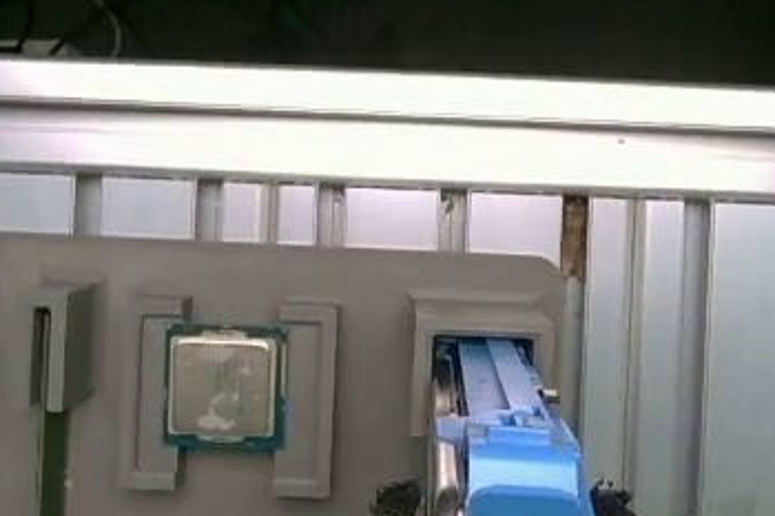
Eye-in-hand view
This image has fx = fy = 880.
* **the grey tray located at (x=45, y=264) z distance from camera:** 28 centimeters
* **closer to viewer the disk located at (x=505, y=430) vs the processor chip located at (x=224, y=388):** The disk
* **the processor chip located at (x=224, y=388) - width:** 4 centimeters
